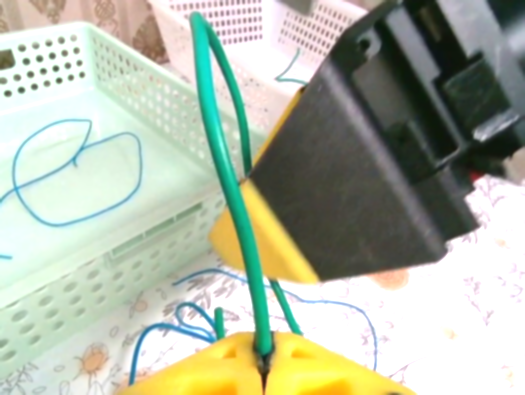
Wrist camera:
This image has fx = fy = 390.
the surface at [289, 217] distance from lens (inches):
4
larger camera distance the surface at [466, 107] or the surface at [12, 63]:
surface at [12, 63]
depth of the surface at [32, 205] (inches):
13
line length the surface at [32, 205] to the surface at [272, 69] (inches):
16
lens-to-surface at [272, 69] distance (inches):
24
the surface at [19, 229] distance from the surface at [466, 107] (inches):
14
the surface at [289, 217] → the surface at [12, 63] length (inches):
18
